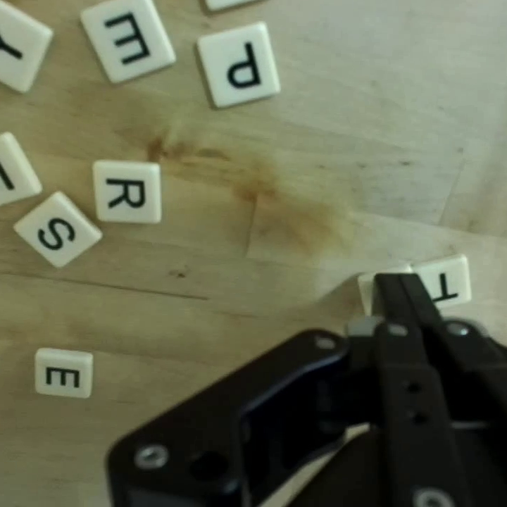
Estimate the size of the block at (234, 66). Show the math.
Actual span ≈ 1.9 cm
Opposite edges: (205, 74), (273, 57)
Span in pixels = √((273 − 205)² + (74 − 57)²) = 70 px
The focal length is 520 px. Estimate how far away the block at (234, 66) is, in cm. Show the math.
Distance from the camera = focal length × actual span ÷ span in pixels = 520 × 1.9 ÷ 70 = 14.1 cm
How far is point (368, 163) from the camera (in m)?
0.159
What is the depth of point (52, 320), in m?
0.177
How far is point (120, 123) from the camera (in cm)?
14.8
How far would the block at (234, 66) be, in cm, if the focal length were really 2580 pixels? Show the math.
Distance from the camera = focal length × actual span ÷ span in pixels = 2580 × 1.9 ÷ 70 = 70.0 cm
